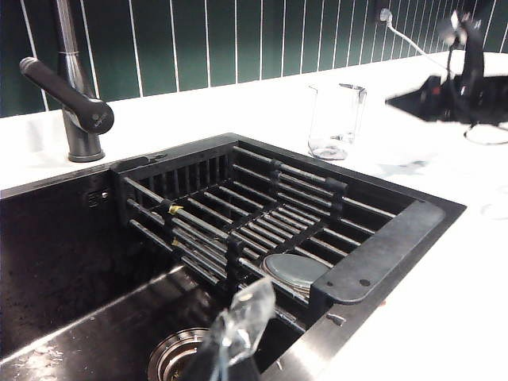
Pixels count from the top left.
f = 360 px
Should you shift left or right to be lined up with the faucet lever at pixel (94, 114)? left
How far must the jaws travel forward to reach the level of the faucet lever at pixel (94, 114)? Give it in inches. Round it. 14 inches
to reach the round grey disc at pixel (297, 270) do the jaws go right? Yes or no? yes
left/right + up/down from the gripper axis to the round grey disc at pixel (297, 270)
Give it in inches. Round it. 2 inches right; 7 inches down
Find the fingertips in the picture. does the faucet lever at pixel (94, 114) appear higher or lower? higher
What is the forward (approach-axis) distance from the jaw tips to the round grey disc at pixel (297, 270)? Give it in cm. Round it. 22 centimetres
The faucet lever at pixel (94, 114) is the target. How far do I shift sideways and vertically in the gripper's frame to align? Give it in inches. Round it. 8 inches left; 2 inches down
